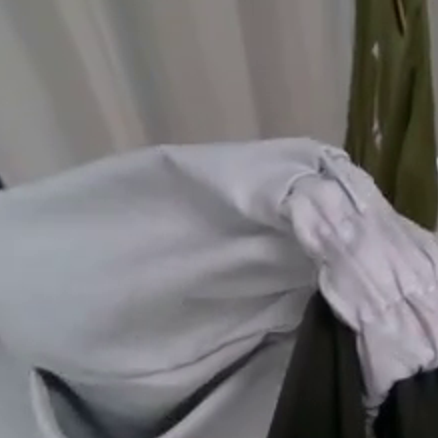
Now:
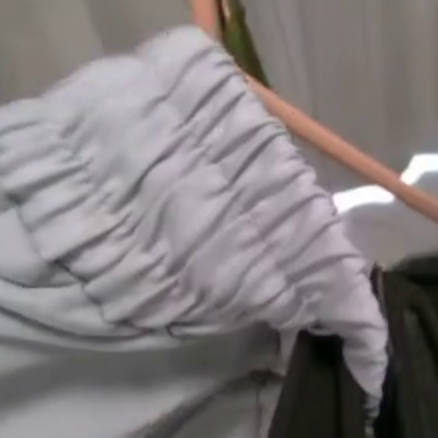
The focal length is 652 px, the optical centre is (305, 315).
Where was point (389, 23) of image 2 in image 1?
out of view
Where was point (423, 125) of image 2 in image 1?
out of view
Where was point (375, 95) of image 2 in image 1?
out of view
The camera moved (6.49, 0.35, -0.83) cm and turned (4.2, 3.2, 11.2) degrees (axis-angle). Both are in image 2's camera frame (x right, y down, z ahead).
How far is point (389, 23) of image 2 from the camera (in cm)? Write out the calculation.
In image 1: out of view, so can't triangulate
Depth ~ 150.9 cm
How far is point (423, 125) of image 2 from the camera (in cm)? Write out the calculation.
In image 1: out of view, so can't triangulate
Depth ~ 179.1 cm
